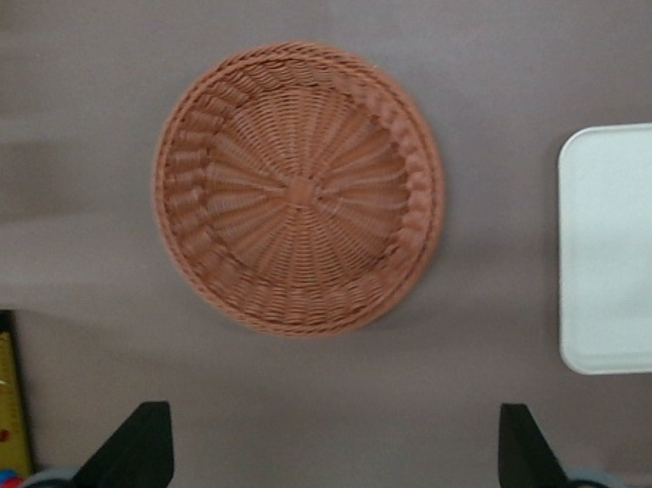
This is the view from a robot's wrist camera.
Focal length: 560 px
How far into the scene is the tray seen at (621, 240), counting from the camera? 557 millimeters
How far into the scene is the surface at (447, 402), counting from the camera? 629 millimeters
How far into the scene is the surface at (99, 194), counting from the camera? 651 millimeters
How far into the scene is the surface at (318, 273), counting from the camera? 610 millimeters
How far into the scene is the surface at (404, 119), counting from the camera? 524 millimeters
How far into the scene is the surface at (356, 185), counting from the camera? 583 millimeters
